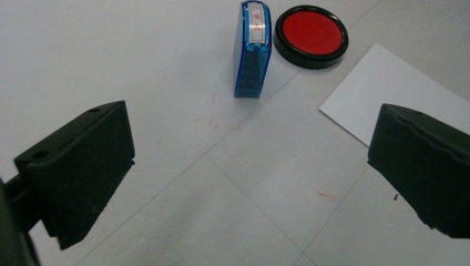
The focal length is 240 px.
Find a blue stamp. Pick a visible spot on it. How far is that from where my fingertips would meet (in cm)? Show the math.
Where the fingertips would meet: pixel (245, 122), depth ≈ 10.8 cm
Blue stamp: pixel (252, 50), depth ≈ 15.5 cm
Ahead = object depth − fingertip depth = 15.5 − 10.8 = 4.7 cm
Right of the fingertips ≈ 0.6 cm
Down from the fingertips ≈ -4.9 cm
Straight-line distance = √(ahead² + right² + down²) = √(4.7² + 0.6² + (-4.9)²) = 6.8 cm
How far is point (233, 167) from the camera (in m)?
0.17
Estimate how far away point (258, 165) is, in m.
0.17
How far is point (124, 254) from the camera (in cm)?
14.2
